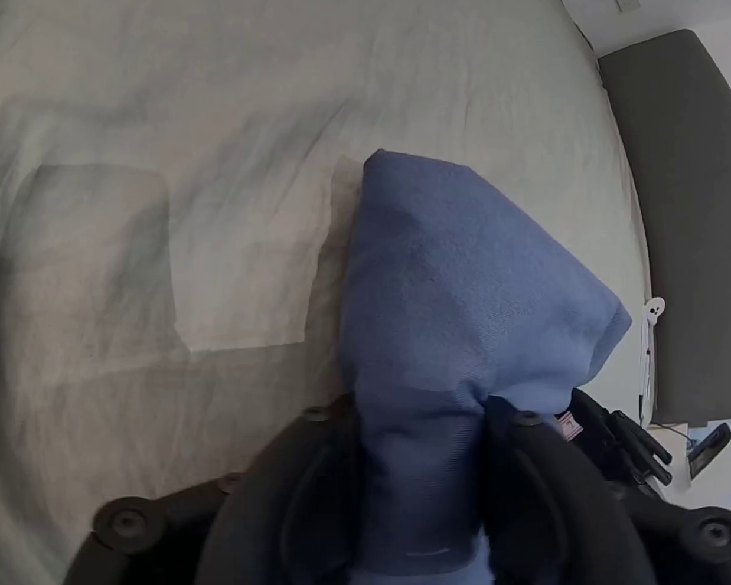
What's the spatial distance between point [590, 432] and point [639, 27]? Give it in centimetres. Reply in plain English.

Going straight from point [590, 432] to point [639, 27] covers 162.8 centimetres.

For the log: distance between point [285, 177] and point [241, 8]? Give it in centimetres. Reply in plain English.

The straight-line distance between point [285, 177] and point [241, 8] is 6.9 centimetres.

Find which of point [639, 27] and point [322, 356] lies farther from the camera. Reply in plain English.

From the camera's viewpoint, the farther of point [639, 27] and point [322, 356] is point [639, 27].

